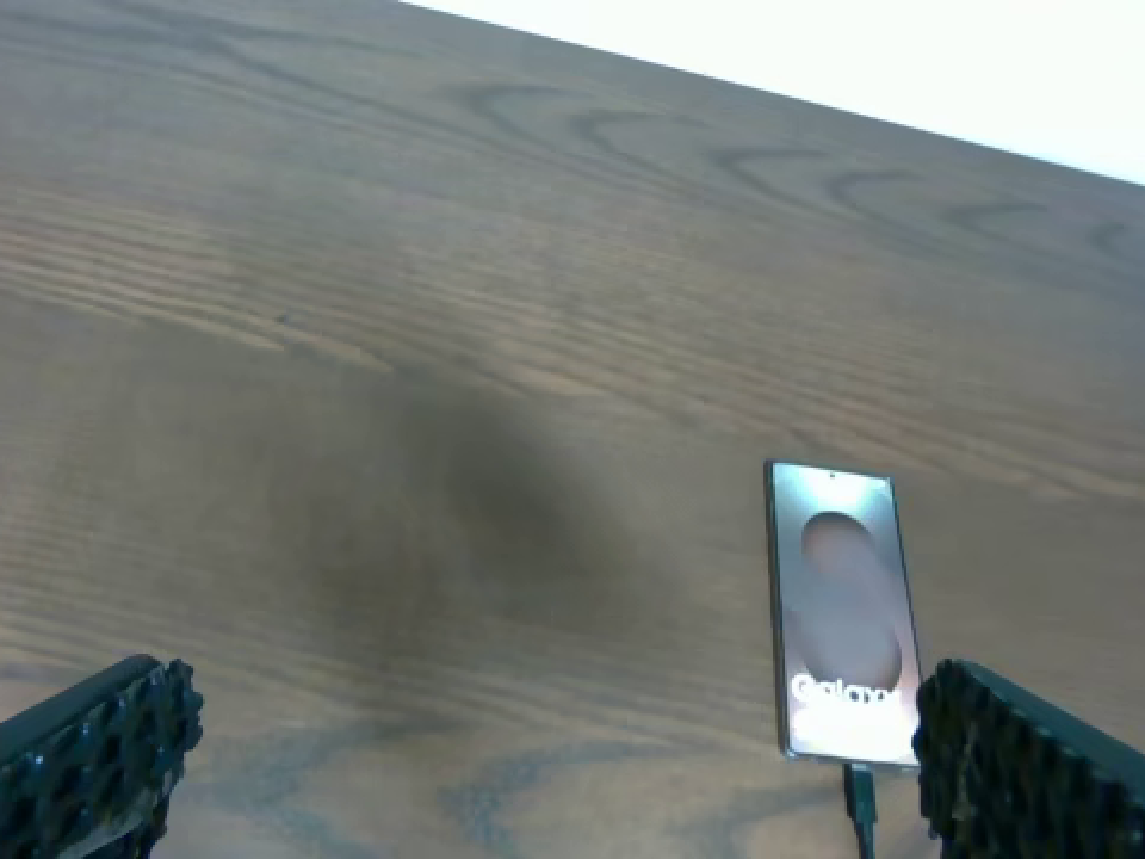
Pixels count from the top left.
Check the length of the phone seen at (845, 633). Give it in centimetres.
15.8 cm
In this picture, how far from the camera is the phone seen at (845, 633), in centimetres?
40.3 cm
